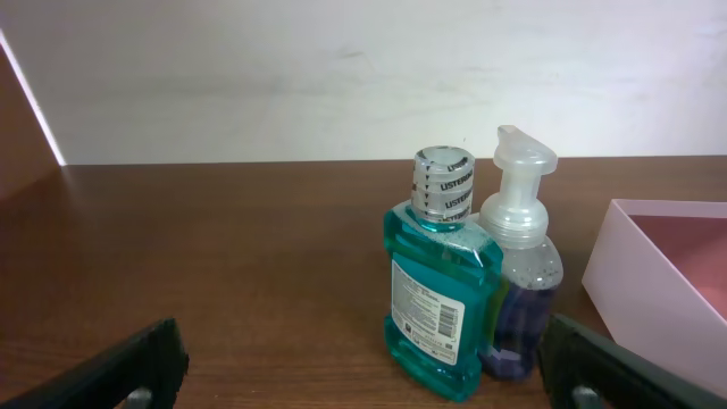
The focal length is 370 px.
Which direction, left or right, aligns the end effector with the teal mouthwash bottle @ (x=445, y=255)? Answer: My answer: right.
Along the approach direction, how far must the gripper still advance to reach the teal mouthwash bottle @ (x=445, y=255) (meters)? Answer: Roughly 0.096 m.
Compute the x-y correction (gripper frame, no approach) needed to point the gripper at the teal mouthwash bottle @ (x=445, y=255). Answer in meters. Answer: The gripper should go 0.044 m right and 0.039 m down.
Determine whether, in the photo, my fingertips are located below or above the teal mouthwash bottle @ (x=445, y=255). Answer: In the photo, the fingertips are below the teal mouthwash bottle @ (x=445, y=255).
